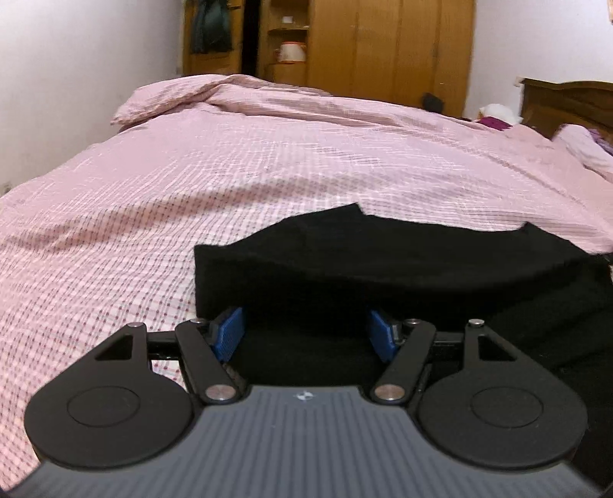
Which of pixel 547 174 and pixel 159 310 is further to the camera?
pixel 547 174

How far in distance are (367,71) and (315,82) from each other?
503 millimetres

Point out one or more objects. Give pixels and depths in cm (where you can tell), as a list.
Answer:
- wooden wardrobe [383, 50]: 217.0 cm
- pink checked bedspread [192, 192]: 28.7 cm
- black garment [383, 261]: 22.6 cm
- pillow [586, 149]

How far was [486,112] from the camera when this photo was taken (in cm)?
171.2

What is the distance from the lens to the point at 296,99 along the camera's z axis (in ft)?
2.71

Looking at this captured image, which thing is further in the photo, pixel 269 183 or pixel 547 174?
pixel 547 174

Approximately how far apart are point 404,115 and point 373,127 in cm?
16.8

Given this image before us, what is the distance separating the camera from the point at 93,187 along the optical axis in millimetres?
319

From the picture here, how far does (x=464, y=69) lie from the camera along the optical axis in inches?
86.78

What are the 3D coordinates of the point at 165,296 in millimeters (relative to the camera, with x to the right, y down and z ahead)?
(-98, 37, 181)

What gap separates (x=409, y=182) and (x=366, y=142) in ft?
0.78

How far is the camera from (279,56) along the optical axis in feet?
8.20

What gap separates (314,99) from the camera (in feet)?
2.73

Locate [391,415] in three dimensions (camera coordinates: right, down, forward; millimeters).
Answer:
(18, 37, 52)

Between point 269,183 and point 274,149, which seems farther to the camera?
point 274,149

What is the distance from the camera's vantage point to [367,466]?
0.04 m

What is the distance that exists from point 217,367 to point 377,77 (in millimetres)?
2839

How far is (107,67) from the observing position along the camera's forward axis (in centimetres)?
144.6
